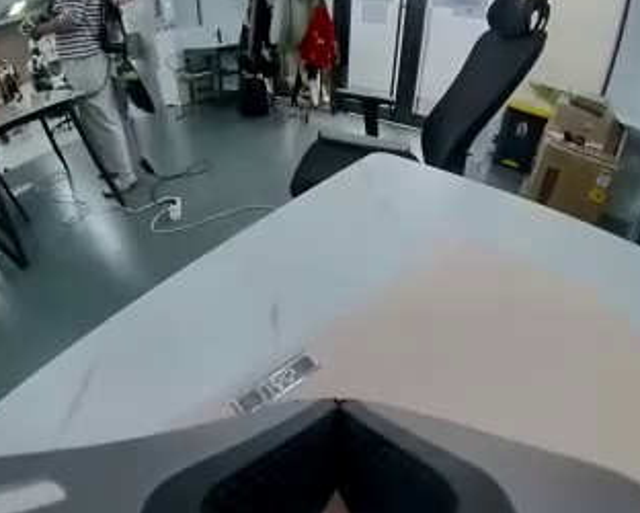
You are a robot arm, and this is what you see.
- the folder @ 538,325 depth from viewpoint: 196 mm.
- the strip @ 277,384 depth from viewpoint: 174 mm.
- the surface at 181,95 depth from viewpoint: 3271 mm.
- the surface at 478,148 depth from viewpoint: 2337 mm.
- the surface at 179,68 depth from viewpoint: 3147 mm.
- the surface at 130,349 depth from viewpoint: 186 mm.
